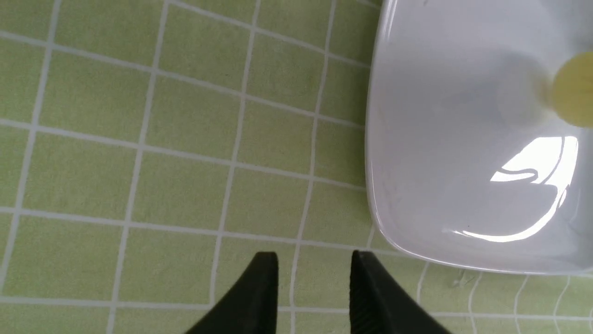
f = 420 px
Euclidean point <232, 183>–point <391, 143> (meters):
0.109
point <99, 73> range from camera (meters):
0.210
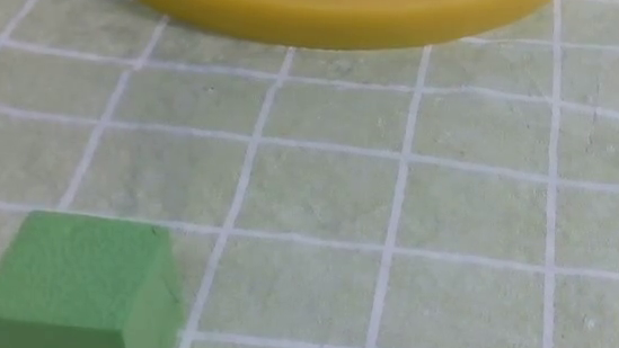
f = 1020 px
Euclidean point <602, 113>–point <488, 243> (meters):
0.081
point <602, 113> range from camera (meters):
0.346
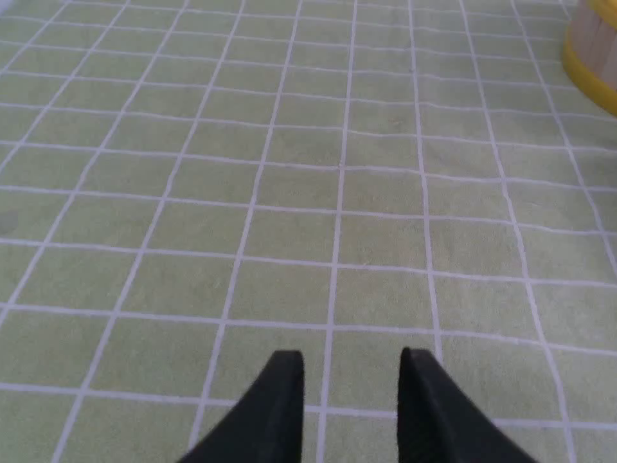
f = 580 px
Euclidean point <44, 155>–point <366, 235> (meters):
0.200
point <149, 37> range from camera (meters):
0.472
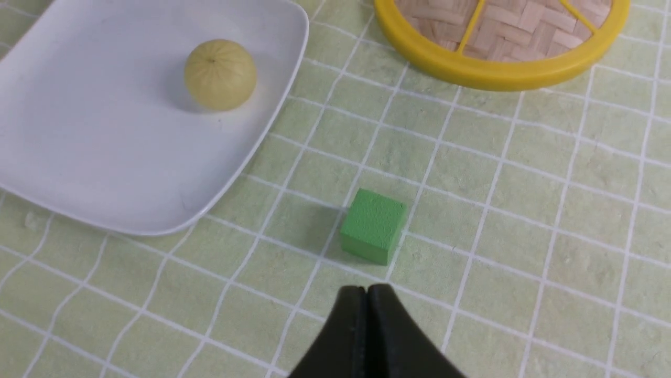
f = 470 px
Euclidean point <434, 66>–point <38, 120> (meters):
0.324
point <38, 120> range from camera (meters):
0.386
